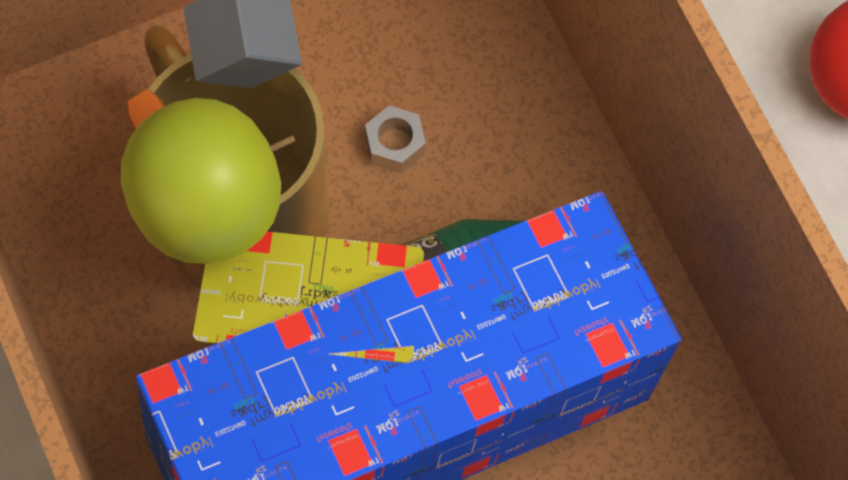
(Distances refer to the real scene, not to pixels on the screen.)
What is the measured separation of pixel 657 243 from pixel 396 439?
0.717 ft

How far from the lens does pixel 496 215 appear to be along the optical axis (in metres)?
0.944

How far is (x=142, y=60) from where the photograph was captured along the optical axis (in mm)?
968

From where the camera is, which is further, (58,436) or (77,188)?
(77,188)

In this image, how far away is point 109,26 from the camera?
3.160 feet

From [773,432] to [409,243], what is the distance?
0.602ft

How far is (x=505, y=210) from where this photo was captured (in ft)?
3.100

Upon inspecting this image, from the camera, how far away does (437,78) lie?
968 mm

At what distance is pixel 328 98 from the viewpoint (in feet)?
3.159

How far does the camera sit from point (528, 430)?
2.689 ft

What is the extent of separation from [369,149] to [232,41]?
0.465ft

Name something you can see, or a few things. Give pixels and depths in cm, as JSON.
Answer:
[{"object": "box", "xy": [469, 385], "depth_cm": 78.5}]

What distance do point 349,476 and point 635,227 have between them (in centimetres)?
23.8

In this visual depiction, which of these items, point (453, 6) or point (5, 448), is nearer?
point (5, 448)

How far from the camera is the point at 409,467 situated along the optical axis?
78.8 cm

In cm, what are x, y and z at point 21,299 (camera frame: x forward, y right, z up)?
(87.4, -17.4, -2.6)

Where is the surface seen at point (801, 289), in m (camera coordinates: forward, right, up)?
(0.794, 0.148, -0.019)

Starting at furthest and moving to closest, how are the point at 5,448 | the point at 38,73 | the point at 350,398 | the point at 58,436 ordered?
the point at 38,73 > the point at 5,448 > the point at 350,398 > the point at 58,436
